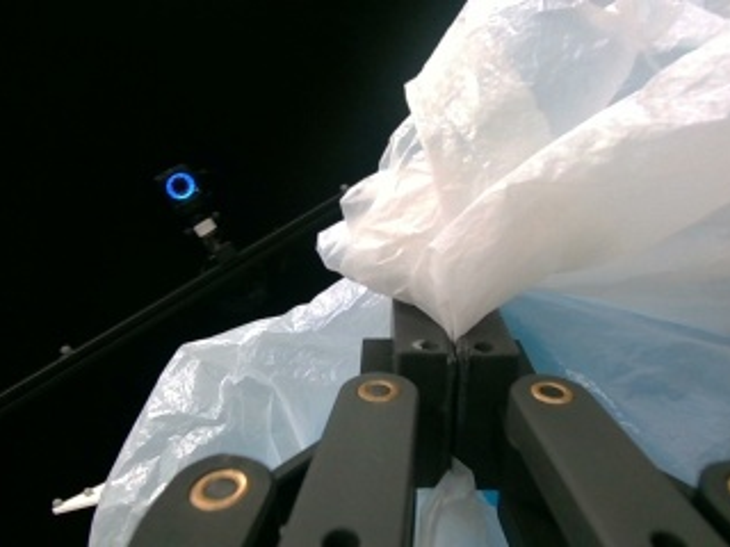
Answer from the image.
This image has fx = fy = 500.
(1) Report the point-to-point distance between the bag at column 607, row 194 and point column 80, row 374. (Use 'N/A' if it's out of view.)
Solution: 1112 mm
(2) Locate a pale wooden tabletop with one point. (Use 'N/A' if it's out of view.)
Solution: N/A
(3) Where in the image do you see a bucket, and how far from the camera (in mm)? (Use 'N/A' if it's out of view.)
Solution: N/A
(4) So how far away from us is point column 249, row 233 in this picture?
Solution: 1127 mm
